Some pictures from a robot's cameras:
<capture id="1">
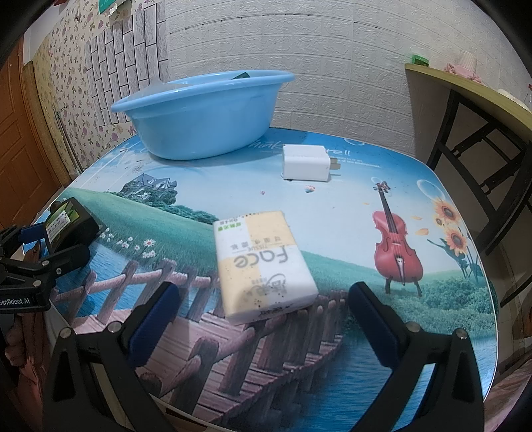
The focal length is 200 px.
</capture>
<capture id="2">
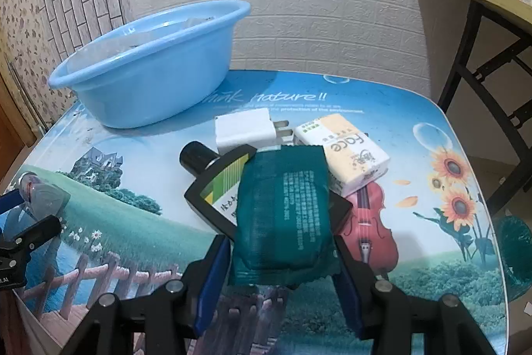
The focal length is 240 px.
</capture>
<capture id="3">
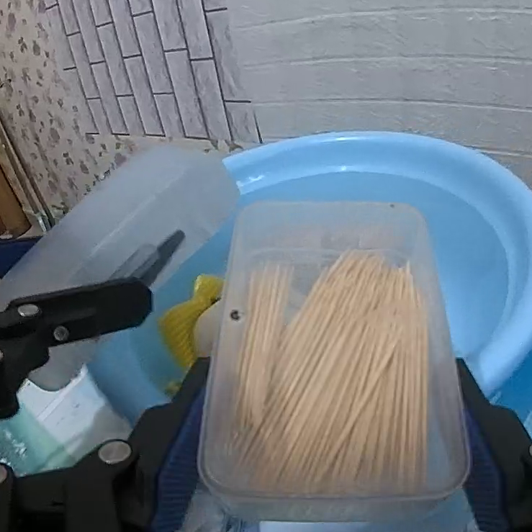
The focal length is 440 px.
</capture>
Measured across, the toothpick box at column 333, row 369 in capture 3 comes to 61 millimeters.
